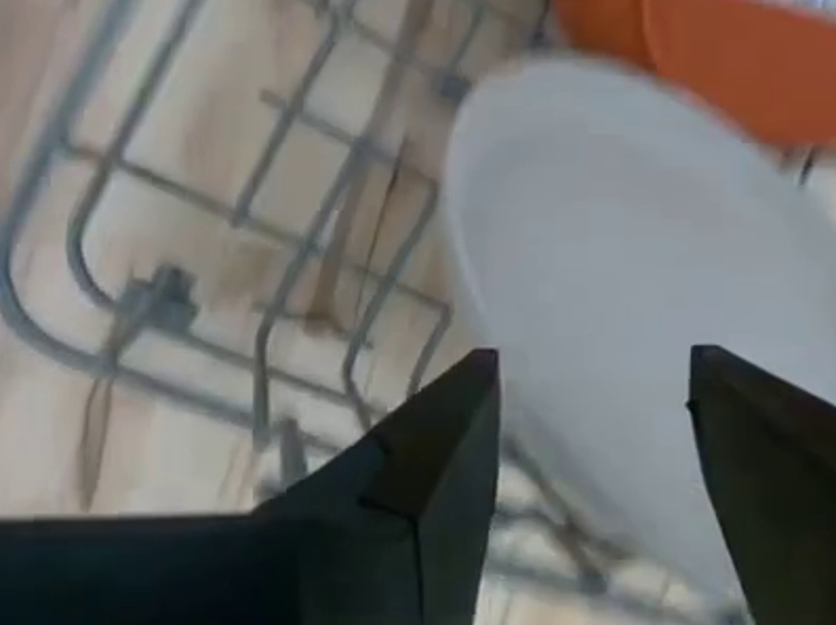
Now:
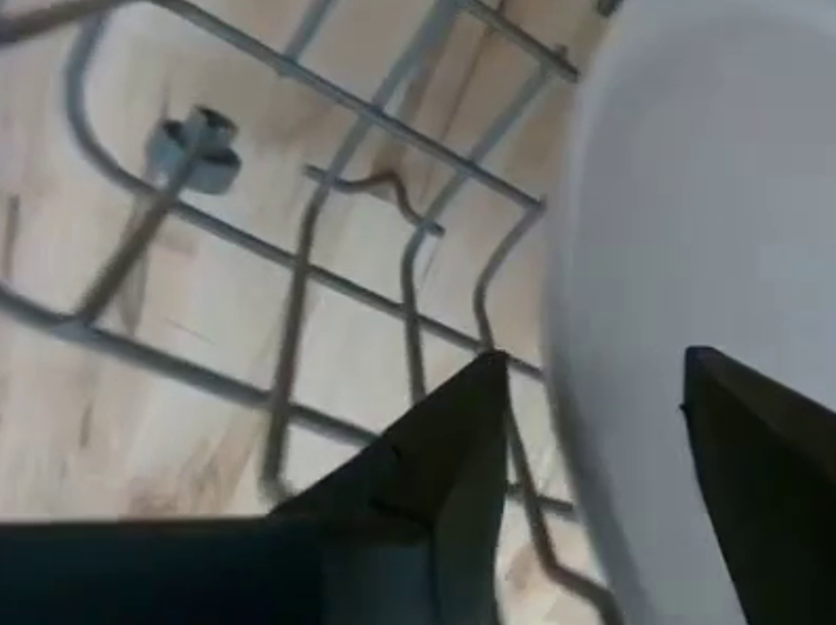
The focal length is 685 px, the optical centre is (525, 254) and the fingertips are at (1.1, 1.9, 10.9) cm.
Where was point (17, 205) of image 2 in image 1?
out of view
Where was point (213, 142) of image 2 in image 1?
[177, 286]
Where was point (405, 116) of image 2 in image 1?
[335, 246]
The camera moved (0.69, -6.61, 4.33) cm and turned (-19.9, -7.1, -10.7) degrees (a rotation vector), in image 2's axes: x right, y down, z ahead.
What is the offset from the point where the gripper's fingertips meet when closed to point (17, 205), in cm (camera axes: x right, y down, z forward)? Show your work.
In image 1: out of view, so can't triangulate
Estimated depth ≈ 23.1 cm
Right of the camera ≈ -17.4 cm
Down from the camera ≈ -1.7 cm
Offset = (right, down, depth) - fingertips = (-17.4, -1.7, 23.1) - (1.1, 1.9, 10.9) = (-18.5, -3.6, 12.2) cm
If I closed now, would that point be between the fingertips? no
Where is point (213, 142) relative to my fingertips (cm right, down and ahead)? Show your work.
In image 1: (177, 286)
Lens distortion: small
With the camera's turn undone = (177, 286) rotated by (19.9, 7.1, 10.7) degrees = (283, -12)
Disparity in y = -12 - 142 = -154 px
Pixels from centre = -12 - 254 = -266 px
Depth = (focal length · move down - pixels from centre · move ahead) / disparity = (685 · (-6.61) - (-266) · 4.33) / (-154) = (-4527.85 - (-1151.78)) / (-154) = -3376.07 / (-154) = 21.9 cm
Right of the camera = (x - centre x) · depth / focal length = (213 - 525) · 21.9 / 685 = -10.0 cm
Down from the camera = (y - centre y) · depth / focal length = (142 - 254) · 21.9 / 685 = -3.6 cm
Offset = (right, down, depth) - fingertips = (-10.0, -3.6, 21.9) - (1.1, 1.9, 10.9) = (-11.1, -5.5, 11.0) cm
If I closed now, would that point be between the fingertips? no
